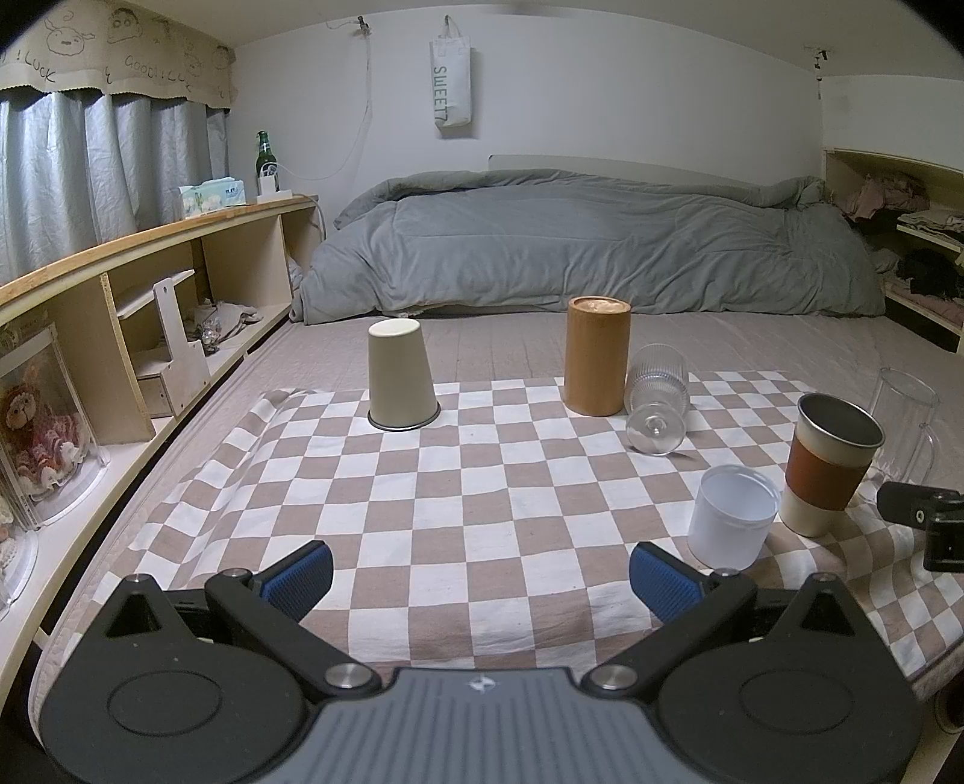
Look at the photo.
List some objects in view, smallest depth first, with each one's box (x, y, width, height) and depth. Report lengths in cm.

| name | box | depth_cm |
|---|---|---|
| metal cup with brown sleeve | [780, 393, 104, 145] | 25.3 |
| white plastic cup | [688, 464, 92, 106] | 31.6 |
| clear glass mug | [624, 344, 66, 111] | 43.3 |
| brown cylindrical container | [563, 296, 68, 120] | 44.4 |
| white plastic cup | [368, 318, 72, 113] | 47.7 |
| tissue pack | [180, 177, 66, 41] | 82.4 |
| white hanging bag | [430, 15, 41, 113] | 96.4 |
| gray comforter | [293, 170, 591, 154] | 106.1 |
| green glass bottle | [256, 130, 24, 61] | 109.1 |

